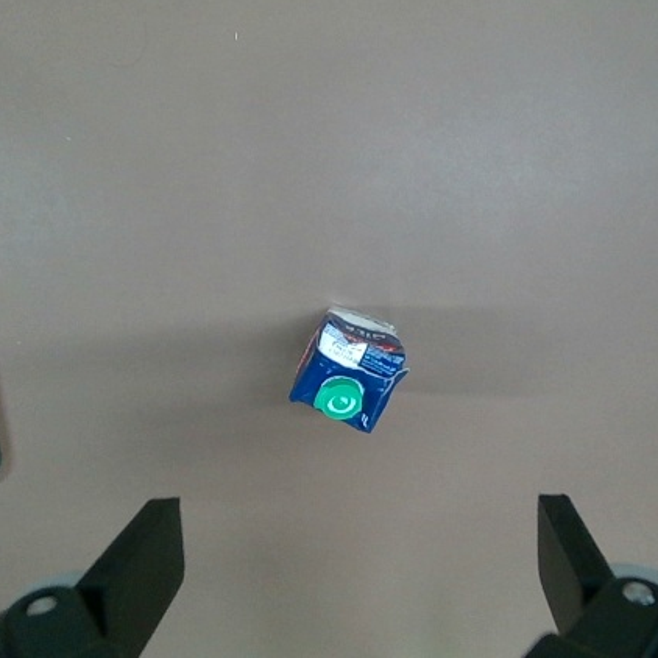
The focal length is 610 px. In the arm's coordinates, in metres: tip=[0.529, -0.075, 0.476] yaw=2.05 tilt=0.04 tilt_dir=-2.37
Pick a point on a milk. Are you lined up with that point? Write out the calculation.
Milk: at (350, 371)
Spot straight below the gripper: (391, 307)
Error right in the picture ≈ -0.027 m
Error up in the picture ≈ -0.024 m
Picture right, in the arm's axes = (cos(yaw), sin(yaw)) = (cos(2.05), sin(2.05)) = (-0.461, 0.887)
Picture up, in the arm's axes = (-sin(yaw), cos(yaw)) = (-0.887, -0.461)
Move = error right × picture right + error up × picture up = -0.027 × (-0.461, 0.887) + (-0.024) × (-0.887, -0.461) = (0.034, -0.013) m
New position = tip + move = (0.529, -0.075) + (0.034, -0.013) = (0.563, -0.088) m
Length of the move = √(0.034² + (-0.013)²) = 0.036 m
Lined up (within 0.02 m)? 0.036 ≥ 0.02, so no
